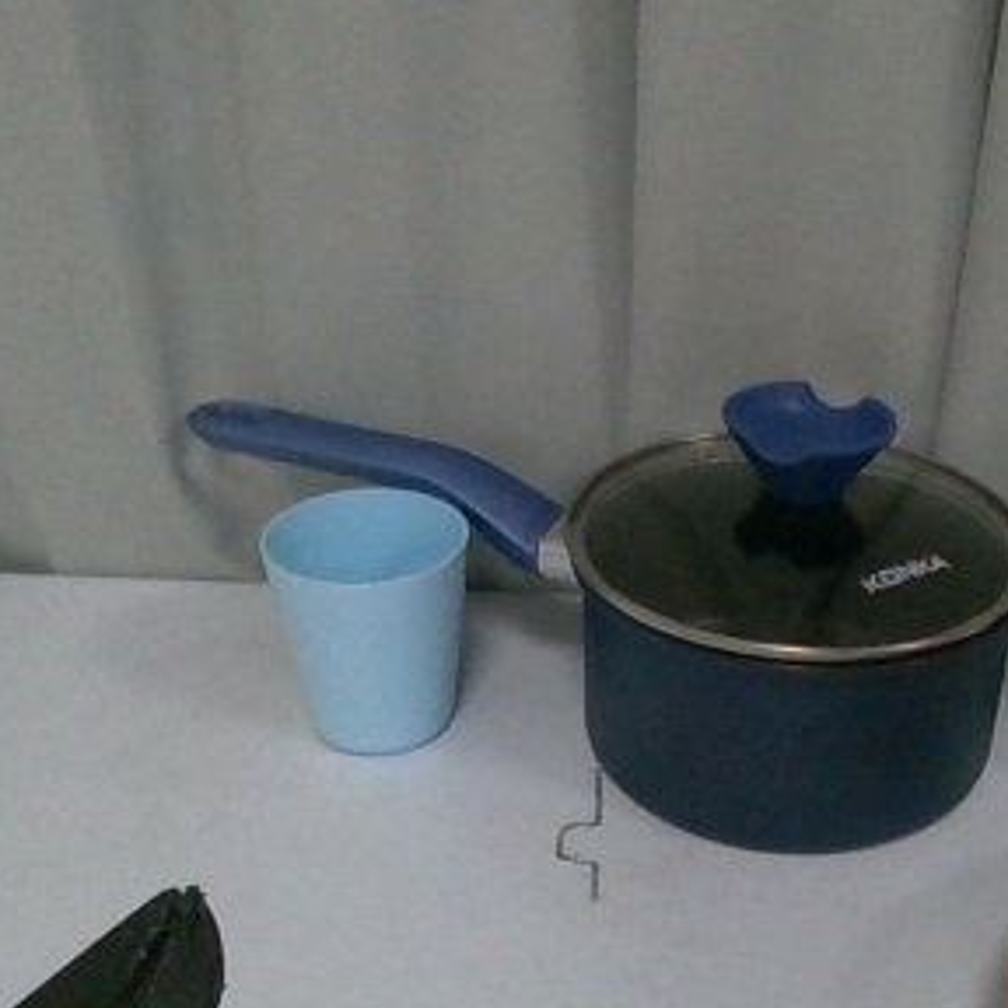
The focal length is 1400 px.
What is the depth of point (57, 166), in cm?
51.8
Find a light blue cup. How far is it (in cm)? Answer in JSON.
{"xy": [358, 666], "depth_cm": 51.5}
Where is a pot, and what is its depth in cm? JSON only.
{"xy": [754, 544], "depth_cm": 50.0}
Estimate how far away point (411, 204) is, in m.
0.529
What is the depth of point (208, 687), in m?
0.581
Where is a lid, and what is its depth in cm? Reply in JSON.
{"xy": [901, 568], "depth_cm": 47.7}
